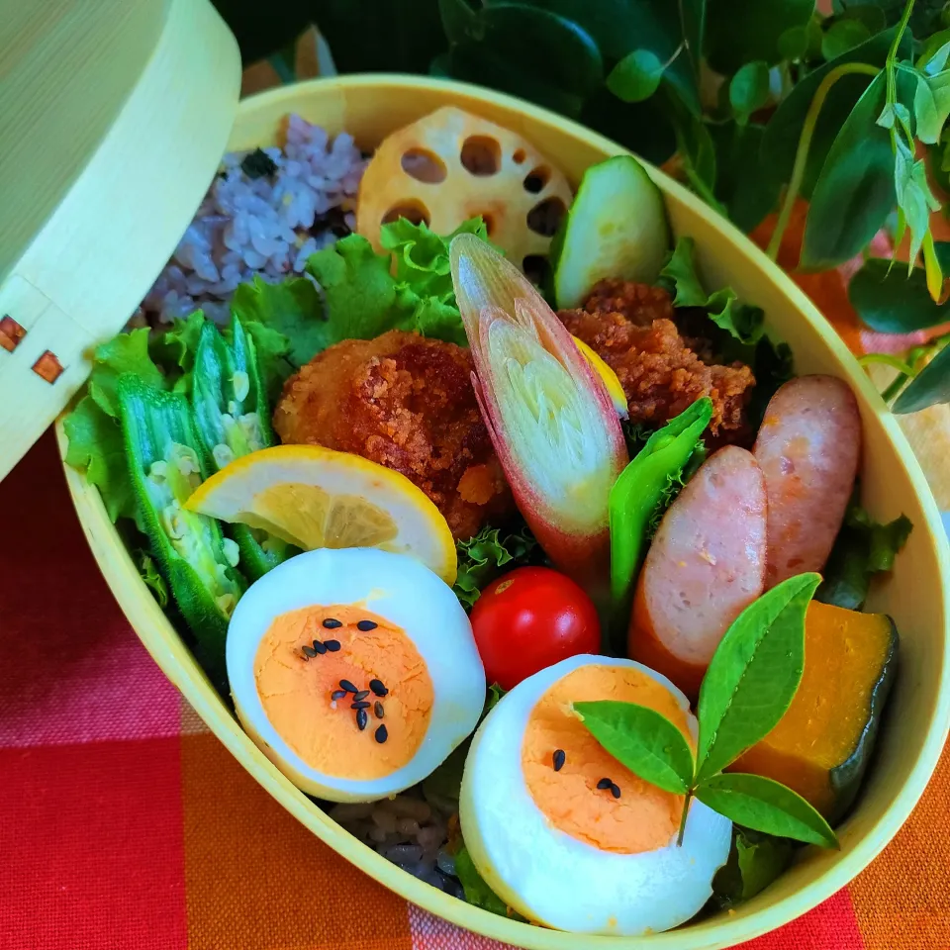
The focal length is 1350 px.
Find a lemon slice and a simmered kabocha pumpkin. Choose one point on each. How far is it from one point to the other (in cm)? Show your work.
Lemon slice: pixel (330, 505), depth: about 24.4 cm
Simmered kabocha pumpkin: pixel (830, 710), depth: about 22.4 cm
Difference in the image plane: about 9.2 cm
Depth difference = 24.4 - 22.4 = 2.0 cm
Distance = sqrt(difference in the image plane^2 + depth difference^2) = sqrt(9.2^2 + 2.0^2) = 9.4 cm
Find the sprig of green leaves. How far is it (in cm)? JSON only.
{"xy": [726, 721], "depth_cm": 21.5}
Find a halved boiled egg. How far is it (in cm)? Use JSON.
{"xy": [584, 808], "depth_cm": 21.7}
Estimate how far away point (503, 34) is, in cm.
29.1
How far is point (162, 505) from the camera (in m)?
0.242
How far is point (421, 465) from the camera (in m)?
0.250
